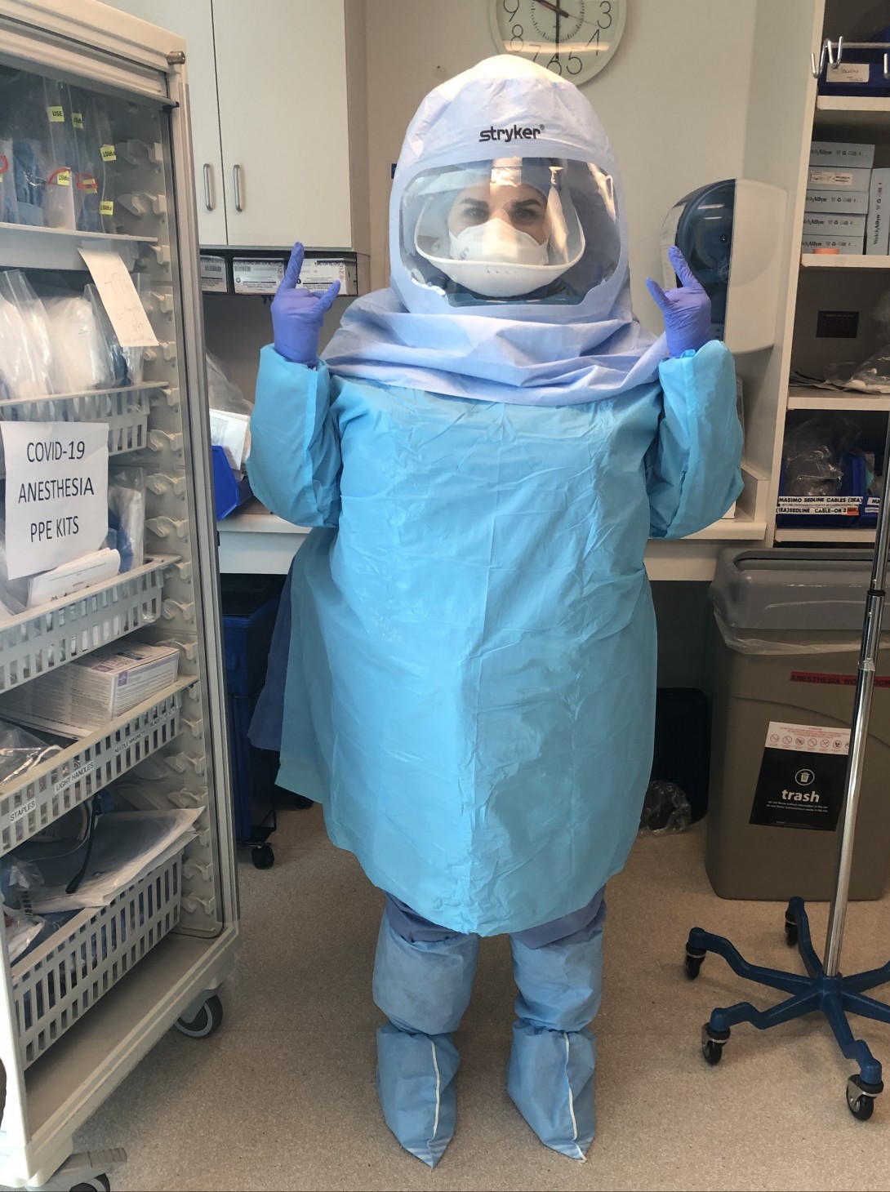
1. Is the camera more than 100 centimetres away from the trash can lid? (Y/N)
Y
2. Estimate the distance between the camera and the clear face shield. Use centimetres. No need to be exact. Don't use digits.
one hundred seventy-seven centimetres
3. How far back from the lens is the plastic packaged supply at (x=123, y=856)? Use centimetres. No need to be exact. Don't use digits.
one hundred ninety-nine centimetres
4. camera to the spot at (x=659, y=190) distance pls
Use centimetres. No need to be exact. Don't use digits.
two hundred eighty centimetres
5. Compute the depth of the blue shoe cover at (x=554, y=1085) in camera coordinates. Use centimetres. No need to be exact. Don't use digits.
one hundred ninety-six centimetres
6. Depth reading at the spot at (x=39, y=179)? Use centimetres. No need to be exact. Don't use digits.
one hundred seventy-five centimetres
